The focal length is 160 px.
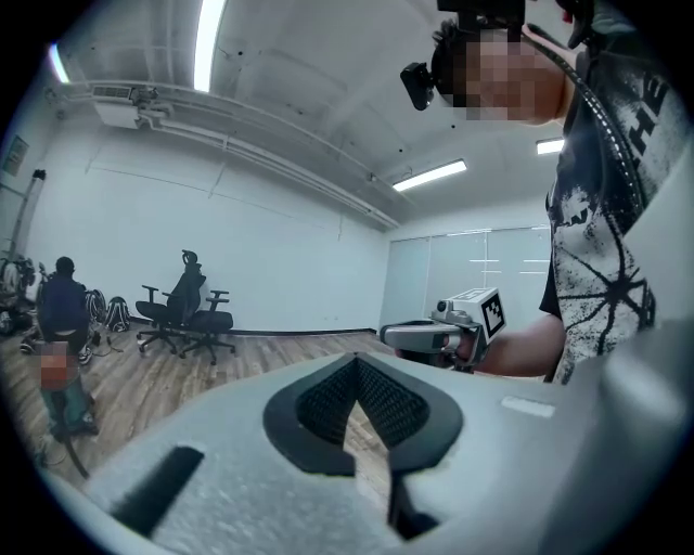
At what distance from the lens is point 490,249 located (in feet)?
7.351

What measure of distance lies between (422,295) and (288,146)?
3785 millimetres

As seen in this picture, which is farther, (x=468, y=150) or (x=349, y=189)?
(x=349, y=189)

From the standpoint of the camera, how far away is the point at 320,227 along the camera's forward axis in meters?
3.067

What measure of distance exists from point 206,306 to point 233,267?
0.716m

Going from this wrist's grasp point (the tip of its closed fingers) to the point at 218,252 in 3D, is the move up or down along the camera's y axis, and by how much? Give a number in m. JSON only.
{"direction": "up", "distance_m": 0.386}

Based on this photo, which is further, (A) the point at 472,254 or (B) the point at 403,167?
(B) the point at 403,167

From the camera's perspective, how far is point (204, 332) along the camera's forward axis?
1368 mm

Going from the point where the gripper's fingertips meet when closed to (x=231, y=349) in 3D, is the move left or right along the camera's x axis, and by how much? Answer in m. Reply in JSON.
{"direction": "left", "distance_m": 1.499}

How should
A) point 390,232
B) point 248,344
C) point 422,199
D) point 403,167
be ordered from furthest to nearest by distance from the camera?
point 390,232
point 422,199
point 403,167
point 248,344

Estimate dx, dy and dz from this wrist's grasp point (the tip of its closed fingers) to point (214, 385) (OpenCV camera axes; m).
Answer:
(-1.199, 0.916, 0.904)

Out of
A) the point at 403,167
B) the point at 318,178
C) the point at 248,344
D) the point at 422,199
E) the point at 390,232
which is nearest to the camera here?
the point at 248,344

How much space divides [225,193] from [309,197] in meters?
1.475

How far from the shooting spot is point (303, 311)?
2913 millimetres

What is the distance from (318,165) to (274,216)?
1283mm

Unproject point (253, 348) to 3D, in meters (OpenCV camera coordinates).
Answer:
(-1.338, 1.017, 1.941)

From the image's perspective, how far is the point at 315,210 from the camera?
9.780 ft

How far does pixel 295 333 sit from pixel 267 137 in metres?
3.526

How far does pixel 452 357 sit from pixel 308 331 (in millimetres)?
3089

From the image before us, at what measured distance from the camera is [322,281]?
313.4 centimetres

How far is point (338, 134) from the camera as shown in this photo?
2.438 metres

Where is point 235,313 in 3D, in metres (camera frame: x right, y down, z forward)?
(-1.788, 0.614, 2.209)

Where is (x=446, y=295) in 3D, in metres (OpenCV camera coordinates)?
(1.757, 0.389, 2.774)

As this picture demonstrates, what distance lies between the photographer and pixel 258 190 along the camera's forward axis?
2.338m

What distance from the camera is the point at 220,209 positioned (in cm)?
200.6

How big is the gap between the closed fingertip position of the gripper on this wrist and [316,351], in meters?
2.543

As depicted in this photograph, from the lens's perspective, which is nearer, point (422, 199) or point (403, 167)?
point (403, 167)
